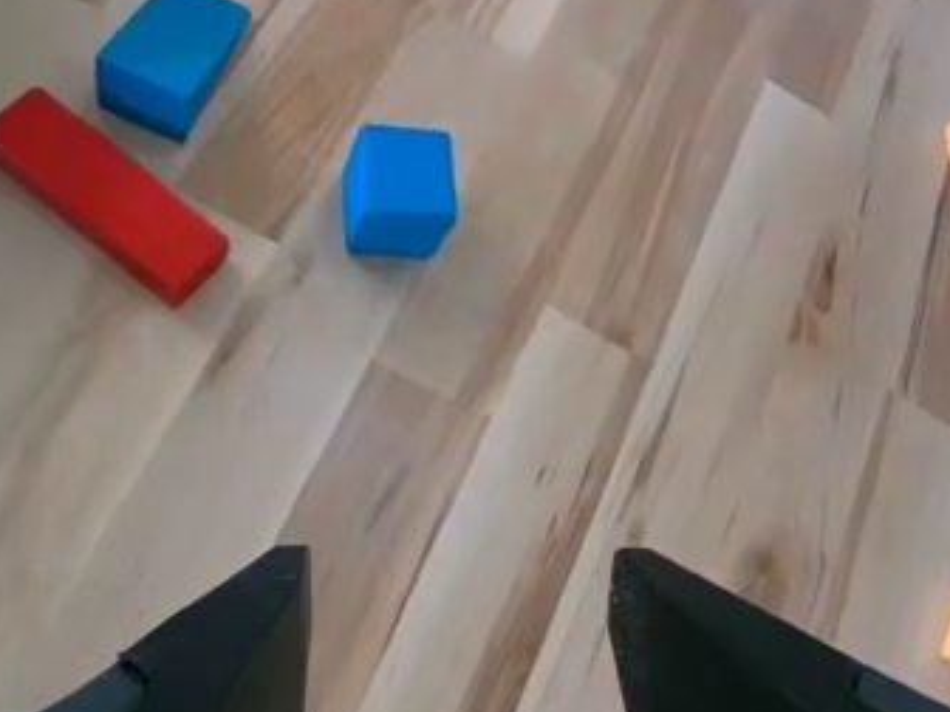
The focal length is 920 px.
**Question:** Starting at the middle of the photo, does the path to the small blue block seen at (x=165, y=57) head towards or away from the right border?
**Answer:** Away from.

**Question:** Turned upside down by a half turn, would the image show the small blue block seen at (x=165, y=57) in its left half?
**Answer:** No.

